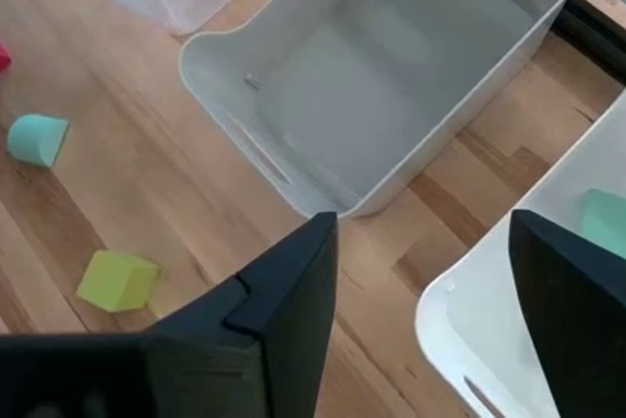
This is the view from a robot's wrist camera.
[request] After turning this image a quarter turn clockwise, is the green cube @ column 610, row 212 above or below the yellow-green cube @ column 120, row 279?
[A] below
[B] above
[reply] A
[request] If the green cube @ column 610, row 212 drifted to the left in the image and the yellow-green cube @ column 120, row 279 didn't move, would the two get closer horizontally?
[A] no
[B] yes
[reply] B
